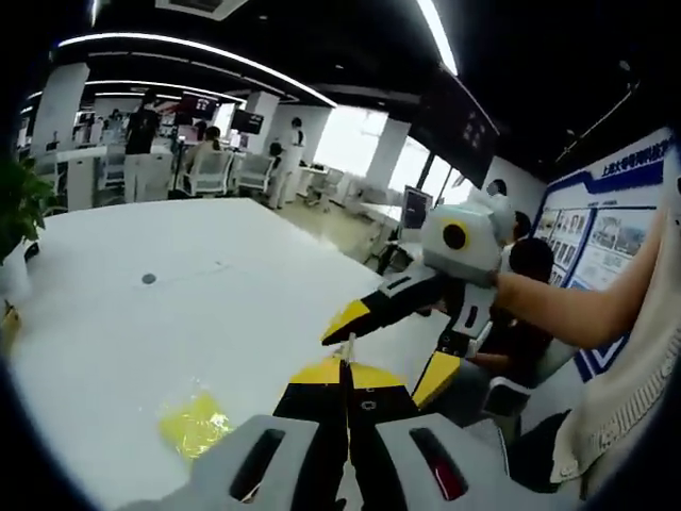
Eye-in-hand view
Find the distance between the point at (453,164) and the camera. Round it. Reply in plain English.
Its depth is about 32 in.

Find the distance between the white counter at pixel (160,309) and the camera. Round it. Reply in plain English.
About 13 in from the camera.

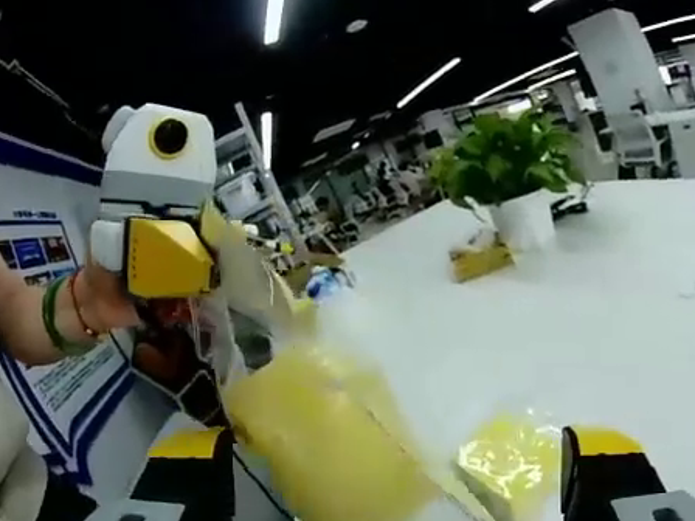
Find the distance between the potted plant at pixel (511,179) and the camera. Round it. Reply in plain English.
Its depth is about 24 in.

Find the distance between the small yellow box at pixel (480,256) and the camera. Round it. Reply in plain English.
About 26 in from the camera.

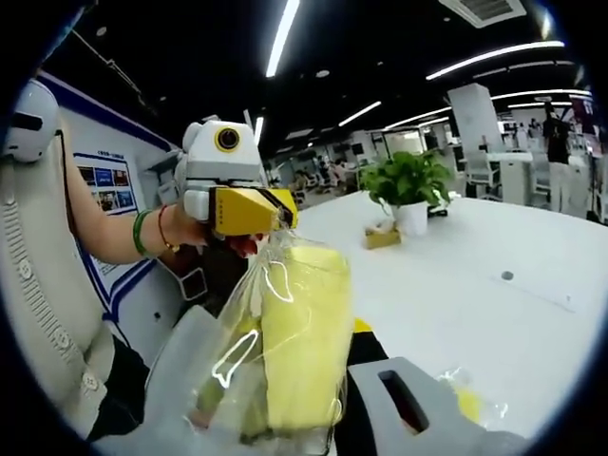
Find the distance between the point at (386,270) and the camera. Round it. Reply in plain English.
Its depth is about 22 in.

Find the distance between the point at (305,132) and the camera. Round it. Reply in plain English.
About 210 in from the camera.

